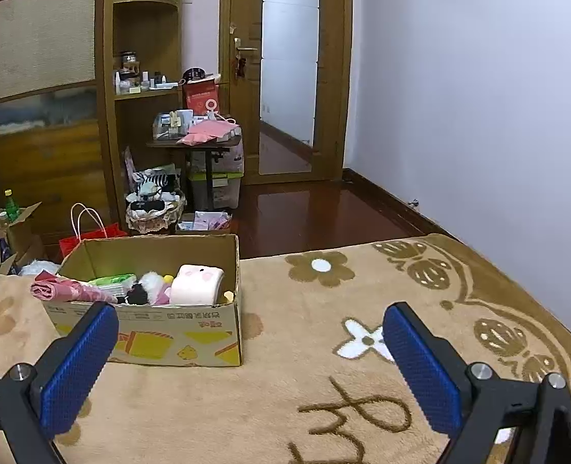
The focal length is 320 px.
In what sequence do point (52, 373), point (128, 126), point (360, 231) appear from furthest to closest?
point (360, 231), point (128, 126), point (52, 373)

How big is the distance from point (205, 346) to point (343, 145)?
6.925 feet

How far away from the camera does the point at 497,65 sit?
3.226 ft

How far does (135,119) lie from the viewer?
4.356ft

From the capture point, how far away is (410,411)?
0.980 feet

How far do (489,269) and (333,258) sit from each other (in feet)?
1.153

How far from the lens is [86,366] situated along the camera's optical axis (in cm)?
7.3

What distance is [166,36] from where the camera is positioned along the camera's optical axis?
4.014 ft

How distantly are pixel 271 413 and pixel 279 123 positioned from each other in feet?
6.428

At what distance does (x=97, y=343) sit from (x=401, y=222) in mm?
1858

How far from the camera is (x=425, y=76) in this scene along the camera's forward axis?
4.646ft

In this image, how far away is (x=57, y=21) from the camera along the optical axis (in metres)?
0.812

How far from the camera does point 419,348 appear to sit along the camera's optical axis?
8.3cm

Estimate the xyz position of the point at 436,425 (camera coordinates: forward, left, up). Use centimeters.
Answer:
(6.8, -4.3, -5.3)

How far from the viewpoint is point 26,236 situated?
93.3cm

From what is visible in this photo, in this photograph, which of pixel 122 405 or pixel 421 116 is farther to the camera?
pixel 421 116

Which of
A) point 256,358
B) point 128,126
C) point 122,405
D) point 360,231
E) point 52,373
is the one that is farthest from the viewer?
point 360,231

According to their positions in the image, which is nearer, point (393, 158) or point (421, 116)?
point (421, 116)

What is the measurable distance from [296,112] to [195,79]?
29.56 inches

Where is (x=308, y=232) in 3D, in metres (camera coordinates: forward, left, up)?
(1.663, -0.121, -0.004)

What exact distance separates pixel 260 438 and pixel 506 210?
1.315 m

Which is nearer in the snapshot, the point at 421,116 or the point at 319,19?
the point at 421,116

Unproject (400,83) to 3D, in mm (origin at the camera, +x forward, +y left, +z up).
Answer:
(1609, -693, 849)
